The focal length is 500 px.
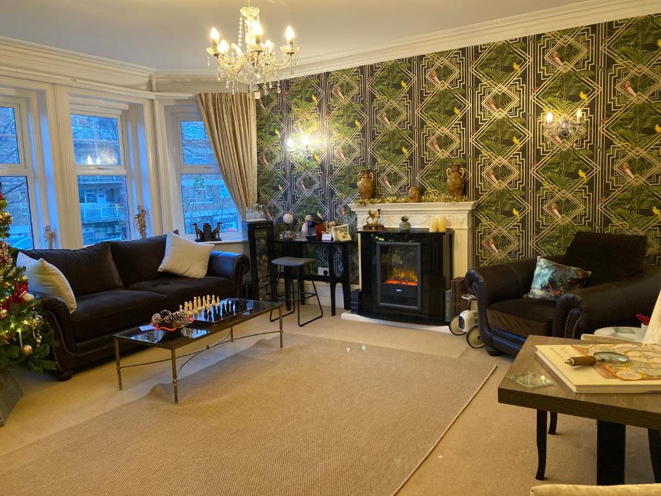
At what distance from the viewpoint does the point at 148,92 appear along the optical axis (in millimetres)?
5520

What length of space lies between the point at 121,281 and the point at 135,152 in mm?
1657

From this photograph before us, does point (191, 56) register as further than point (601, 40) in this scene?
Yes

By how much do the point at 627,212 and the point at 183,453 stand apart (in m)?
3.70

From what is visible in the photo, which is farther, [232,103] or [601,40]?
[232,103]

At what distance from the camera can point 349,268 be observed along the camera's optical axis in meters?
5.38

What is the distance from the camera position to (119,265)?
188 inches

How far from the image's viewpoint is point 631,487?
892mm

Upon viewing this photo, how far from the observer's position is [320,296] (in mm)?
5730

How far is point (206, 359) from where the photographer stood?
3.95 metres

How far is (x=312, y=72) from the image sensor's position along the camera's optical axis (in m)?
5.45

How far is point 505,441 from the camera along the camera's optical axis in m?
2.57

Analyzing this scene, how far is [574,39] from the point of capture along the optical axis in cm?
409

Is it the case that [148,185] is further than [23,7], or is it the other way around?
[148,185]

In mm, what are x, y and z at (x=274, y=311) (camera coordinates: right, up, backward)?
(-615, -693, -5469)

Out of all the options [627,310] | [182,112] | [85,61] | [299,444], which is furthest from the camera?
[182,112]

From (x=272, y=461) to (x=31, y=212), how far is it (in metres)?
3.76

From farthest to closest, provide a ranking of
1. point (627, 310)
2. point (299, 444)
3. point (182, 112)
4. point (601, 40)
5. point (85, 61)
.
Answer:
1. point (182, 112)
2. point (85, 61)
3. point (601, 40)
4. point (627, 310)
5. point (299, 444)

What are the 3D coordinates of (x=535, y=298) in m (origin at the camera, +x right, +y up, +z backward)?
(1.53, -0.37, -3.74)

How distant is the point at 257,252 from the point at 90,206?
180 centimetres

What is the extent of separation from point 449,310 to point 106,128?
4075 mm

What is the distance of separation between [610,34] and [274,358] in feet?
12.0

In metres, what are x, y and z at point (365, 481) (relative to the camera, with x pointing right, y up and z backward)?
(0.15, -1.05, -2.25)
